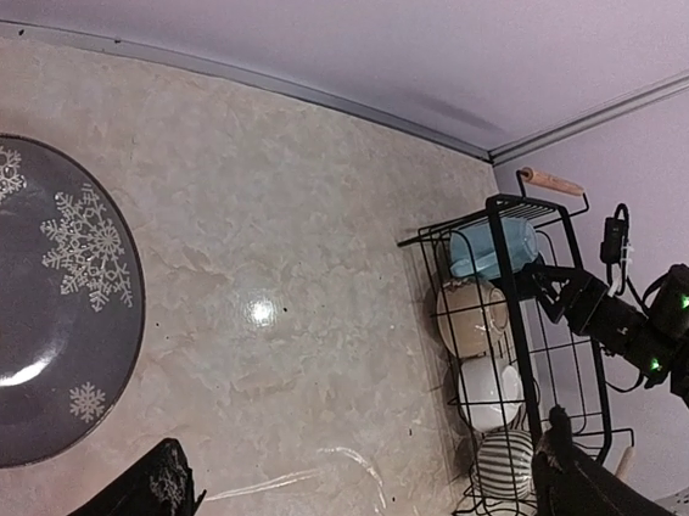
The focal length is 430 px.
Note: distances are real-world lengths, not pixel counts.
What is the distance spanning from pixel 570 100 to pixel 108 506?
84.5 centimetres

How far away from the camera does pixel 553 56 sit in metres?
0.533

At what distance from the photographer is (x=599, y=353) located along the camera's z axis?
0.631 m

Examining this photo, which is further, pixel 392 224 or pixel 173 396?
pixel 392 224

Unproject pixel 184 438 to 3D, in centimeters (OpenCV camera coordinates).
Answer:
(-13.0, 14.7, 31.2)

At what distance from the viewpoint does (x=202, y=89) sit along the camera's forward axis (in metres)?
0.407

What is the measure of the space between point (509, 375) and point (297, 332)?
0.299m

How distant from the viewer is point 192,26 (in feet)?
1.247

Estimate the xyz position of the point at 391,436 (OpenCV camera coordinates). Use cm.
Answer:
(5.3, 20.7, 46.8)

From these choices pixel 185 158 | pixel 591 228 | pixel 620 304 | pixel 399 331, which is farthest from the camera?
pixel 591 228

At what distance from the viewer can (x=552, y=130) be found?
2.650ft

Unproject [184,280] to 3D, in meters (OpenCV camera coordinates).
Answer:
(-0.137, 0.020, 0.351)

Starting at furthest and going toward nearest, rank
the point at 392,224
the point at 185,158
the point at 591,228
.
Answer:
1. the point at 591,228
2. the point at 392,224
3. the point at 185,158

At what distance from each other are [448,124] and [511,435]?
525 mm

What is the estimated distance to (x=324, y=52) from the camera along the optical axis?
0.474m

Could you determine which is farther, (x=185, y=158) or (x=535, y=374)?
(x=535, y=374)

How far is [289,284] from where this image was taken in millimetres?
427

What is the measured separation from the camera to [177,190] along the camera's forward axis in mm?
364

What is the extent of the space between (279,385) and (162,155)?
0.238 meters

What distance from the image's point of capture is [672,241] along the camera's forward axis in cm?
65.4

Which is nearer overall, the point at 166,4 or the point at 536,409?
the point at 166,4

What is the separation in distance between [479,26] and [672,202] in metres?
0.536

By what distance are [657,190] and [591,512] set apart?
0.847 m
